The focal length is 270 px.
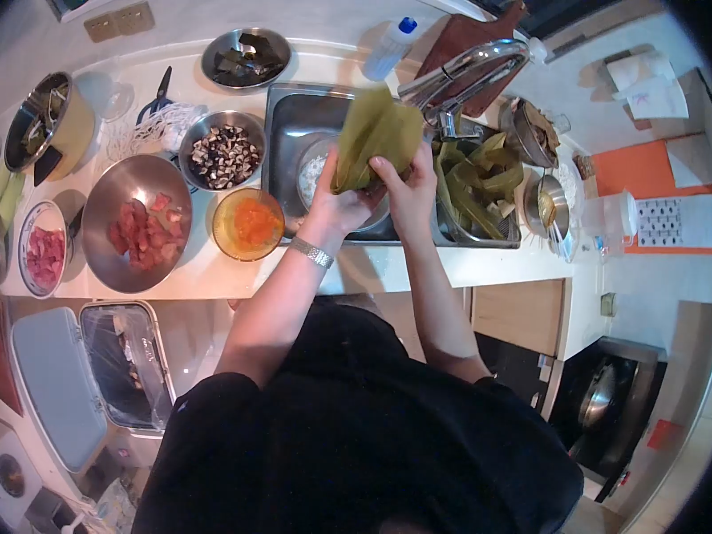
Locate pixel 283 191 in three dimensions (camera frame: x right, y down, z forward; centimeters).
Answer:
(-21.1, -22.3, 76.3)

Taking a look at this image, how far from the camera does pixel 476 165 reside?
786mm

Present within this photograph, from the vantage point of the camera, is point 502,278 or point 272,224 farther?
point 502,278

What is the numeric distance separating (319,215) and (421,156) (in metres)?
0.149

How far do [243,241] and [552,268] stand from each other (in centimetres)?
100.5

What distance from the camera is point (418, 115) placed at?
257 millimetres

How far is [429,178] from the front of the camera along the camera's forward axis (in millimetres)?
320

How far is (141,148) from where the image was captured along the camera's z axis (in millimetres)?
401

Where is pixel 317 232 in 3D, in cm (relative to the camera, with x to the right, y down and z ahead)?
(-4.8, -4.4, 34.1)

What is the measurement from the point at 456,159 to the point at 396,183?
21.56 inches

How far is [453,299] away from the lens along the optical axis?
0.375 meters

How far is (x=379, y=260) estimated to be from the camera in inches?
22.73

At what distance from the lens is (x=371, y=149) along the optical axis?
0.297m

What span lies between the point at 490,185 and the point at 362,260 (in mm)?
500

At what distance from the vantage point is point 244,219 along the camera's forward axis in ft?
1.528

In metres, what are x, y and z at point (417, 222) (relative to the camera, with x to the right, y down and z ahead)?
(0.078, -0.056, 0.336)

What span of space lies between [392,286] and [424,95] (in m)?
0.392

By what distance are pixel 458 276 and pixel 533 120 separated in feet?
1.726

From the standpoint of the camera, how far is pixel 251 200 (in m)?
0.470
